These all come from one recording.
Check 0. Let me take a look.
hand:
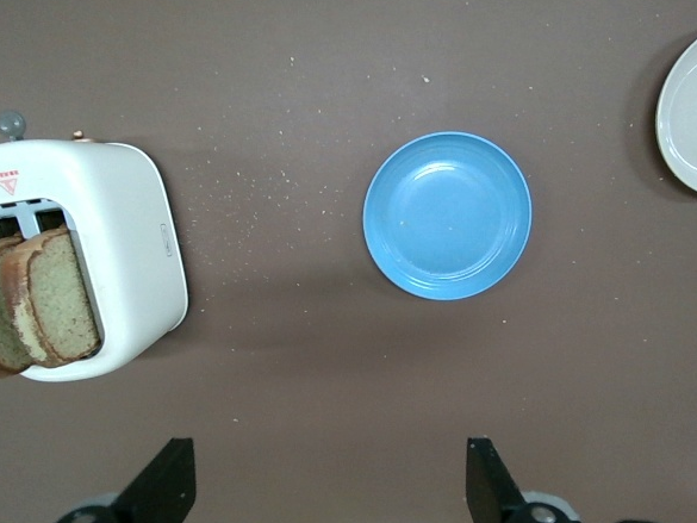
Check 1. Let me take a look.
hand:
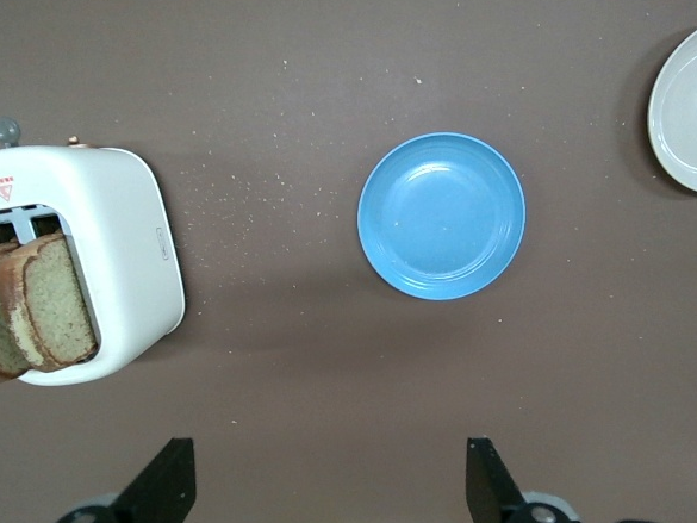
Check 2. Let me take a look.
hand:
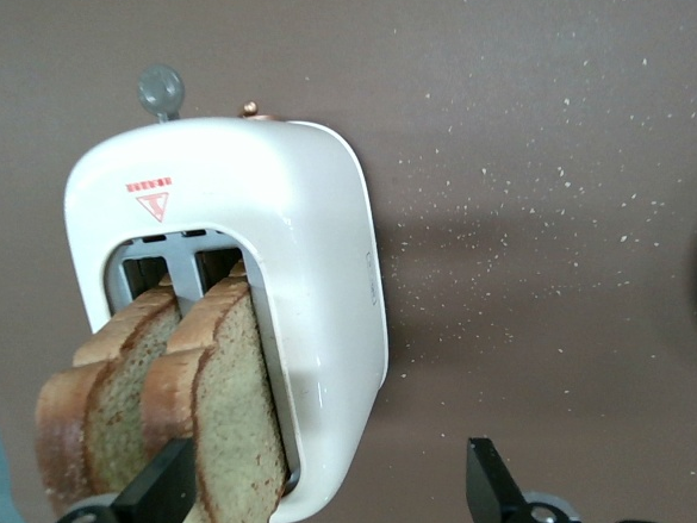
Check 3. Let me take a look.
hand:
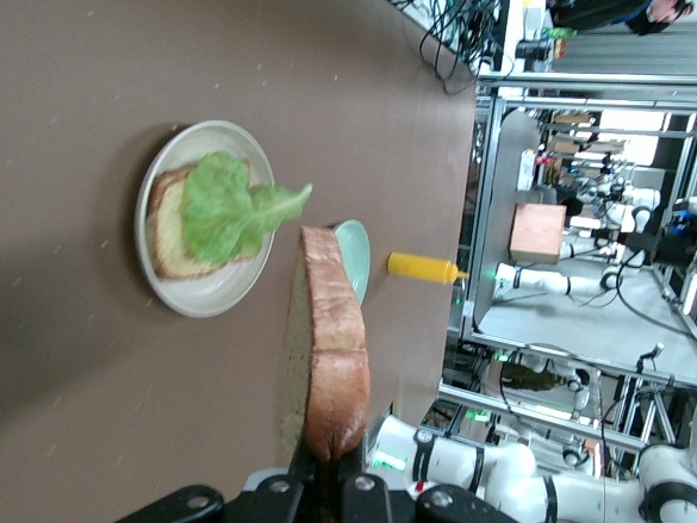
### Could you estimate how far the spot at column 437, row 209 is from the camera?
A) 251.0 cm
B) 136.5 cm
B

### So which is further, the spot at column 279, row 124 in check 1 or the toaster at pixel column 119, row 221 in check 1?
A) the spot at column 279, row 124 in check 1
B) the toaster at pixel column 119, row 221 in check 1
A

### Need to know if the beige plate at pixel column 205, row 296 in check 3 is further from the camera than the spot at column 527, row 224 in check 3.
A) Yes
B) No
B

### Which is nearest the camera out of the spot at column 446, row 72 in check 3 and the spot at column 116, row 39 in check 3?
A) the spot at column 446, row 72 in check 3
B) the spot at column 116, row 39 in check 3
B

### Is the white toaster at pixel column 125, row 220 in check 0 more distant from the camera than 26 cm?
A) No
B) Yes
B

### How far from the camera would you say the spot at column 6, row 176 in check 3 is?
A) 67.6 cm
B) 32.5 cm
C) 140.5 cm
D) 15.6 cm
B

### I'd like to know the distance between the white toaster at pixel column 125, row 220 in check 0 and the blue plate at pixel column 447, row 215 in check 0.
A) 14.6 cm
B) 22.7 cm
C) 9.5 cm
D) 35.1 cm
D

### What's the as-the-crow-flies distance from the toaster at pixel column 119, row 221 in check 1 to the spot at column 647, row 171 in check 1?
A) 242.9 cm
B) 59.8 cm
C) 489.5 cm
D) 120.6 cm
B

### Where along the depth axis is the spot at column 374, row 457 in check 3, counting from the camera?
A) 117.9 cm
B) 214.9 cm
A

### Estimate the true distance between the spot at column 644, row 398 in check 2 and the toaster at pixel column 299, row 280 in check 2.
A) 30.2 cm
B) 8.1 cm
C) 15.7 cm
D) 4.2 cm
A

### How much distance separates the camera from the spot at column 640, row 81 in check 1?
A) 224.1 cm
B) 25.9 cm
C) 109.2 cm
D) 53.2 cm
D

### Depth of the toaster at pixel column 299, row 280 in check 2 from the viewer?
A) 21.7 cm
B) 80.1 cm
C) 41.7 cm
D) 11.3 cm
A

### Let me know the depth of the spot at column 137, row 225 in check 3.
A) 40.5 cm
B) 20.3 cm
A

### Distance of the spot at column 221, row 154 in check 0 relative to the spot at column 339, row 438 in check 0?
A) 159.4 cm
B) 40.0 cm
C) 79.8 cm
B

